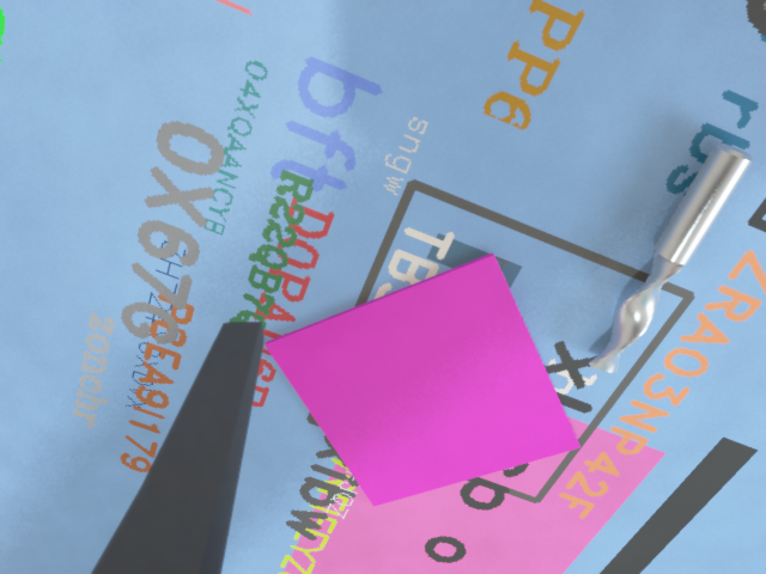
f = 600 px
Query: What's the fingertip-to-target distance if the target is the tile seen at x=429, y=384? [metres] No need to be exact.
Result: about 0.13m
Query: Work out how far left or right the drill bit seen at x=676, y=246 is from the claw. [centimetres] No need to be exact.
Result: 6cm right
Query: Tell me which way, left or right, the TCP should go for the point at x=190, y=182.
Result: left
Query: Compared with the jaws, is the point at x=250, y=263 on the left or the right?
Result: left
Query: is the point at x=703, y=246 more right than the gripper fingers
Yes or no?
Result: yes
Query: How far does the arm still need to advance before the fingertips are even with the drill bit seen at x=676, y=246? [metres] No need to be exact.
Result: about 0.07m
